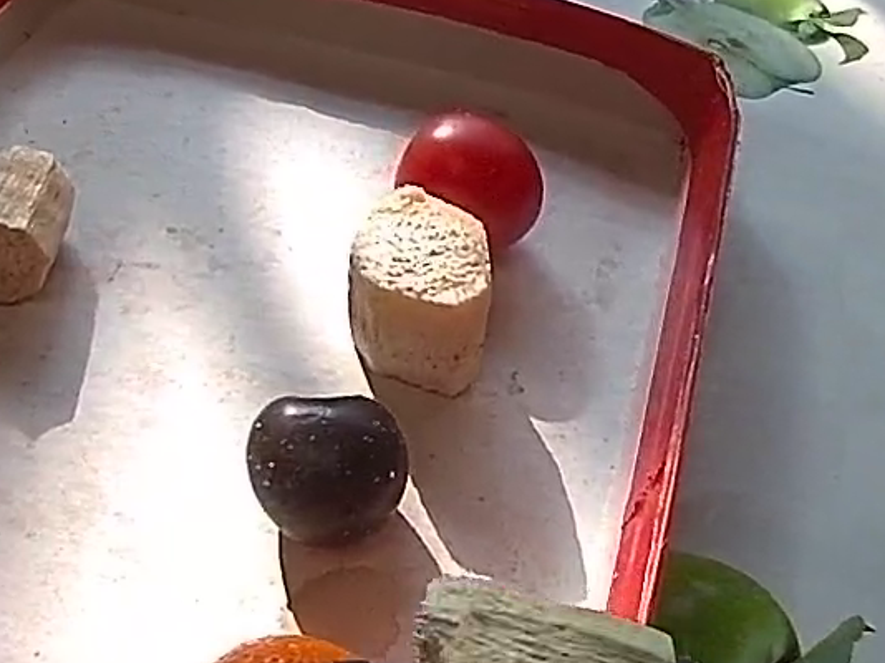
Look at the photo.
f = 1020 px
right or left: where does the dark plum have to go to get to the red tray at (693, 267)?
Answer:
right
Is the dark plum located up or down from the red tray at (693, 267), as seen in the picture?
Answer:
down
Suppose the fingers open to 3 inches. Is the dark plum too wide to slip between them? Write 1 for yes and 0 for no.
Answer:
0
